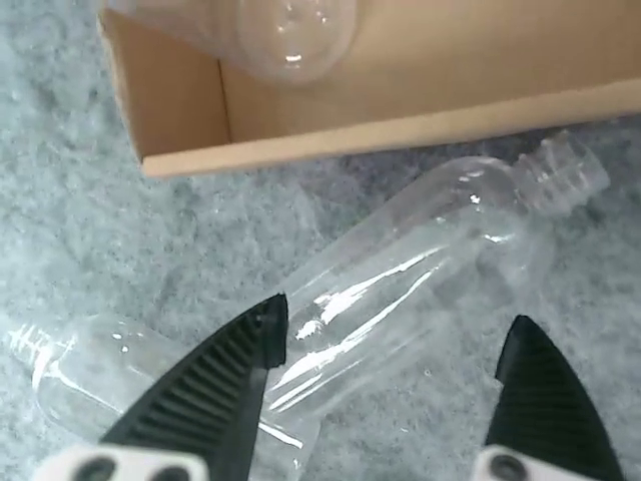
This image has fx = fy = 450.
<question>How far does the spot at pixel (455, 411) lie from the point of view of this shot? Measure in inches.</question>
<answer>6.3 in</answer>
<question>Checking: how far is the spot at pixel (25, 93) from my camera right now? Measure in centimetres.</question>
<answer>17.6 cm</answer>
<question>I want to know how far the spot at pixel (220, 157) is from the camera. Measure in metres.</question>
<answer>0.097 m</answer>
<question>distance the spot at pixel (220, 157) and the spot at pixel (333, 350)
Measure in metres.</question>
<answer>0.094 m</answer>
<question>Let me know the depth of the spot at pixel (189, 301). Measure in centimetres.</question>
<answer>17.3 cm</answer>
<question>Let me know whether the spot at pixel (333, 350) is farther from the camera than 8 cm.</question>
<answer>yes</answer>
